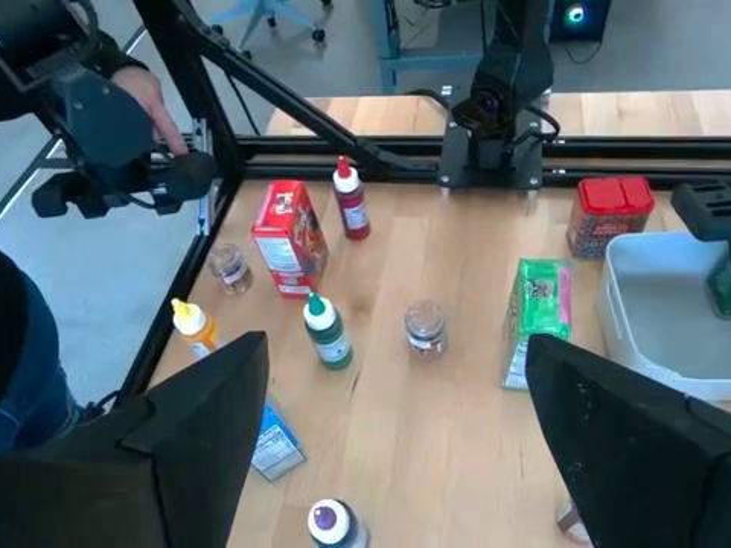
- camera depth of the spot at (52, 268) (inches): 74.5
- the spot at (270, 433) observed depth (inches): 15.3
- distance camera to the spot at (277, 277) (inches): 21.5
